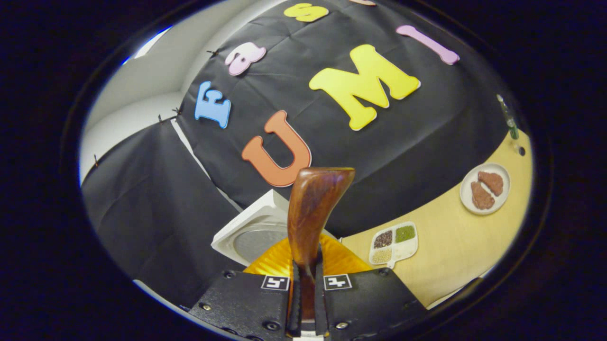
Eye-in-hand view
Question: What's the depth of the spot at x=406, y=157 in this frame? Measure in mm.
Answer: 468 millimetres.

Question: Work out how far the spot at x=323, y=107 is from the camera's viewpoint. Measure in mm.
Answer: 518 millimetres.

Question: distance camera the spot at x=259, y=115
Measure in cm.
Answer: 61.2 centimetres.

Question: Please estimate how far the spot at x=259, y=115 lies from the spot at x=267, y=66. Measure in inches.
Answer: 11.0 inches.

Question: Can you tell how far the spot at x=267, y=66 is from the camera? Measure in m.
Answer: 0.512 metres.

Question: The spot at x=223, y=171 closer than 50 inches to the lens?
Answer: Yes.

